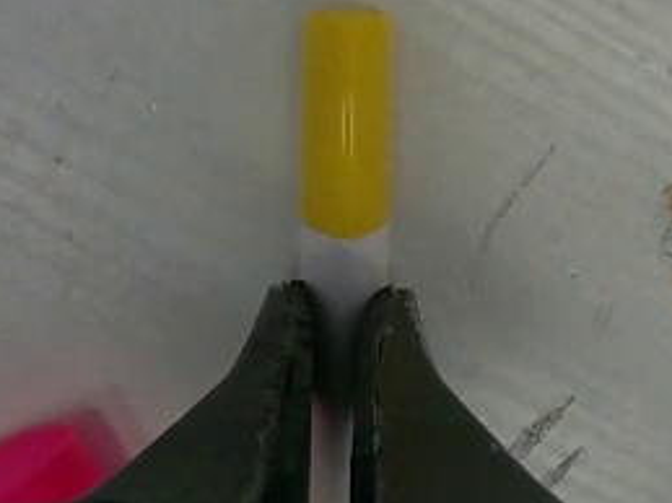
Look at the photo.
Prompt: the depth at pixel (81, 397) in m? Just the number.
Response: 0.159

Prompt: what is distance of pixel (380, 343) to the camera
[m] Just the number.
Response: 0.120

Prompt: how far away is pixel (193, 47) from pixel (224, 486)
[m] Just the number.
Response: 0.076

Prompt: Please report the distance between the lens and pixel (224, 486). [m] Just the number.
Response: 0.083

Prompt: State how much farther from the camera pixel (193, 47) is than pixel (457, 416). [m] Just the number.
Response: 0.044

Prompt: Checking: how far is pixel (603, 340) from my camera right now in m? Just the number.
Response: 0.154

Prompt: Report the depth value at pixel (502, 99). [m] Just the number.
Response: 0.143

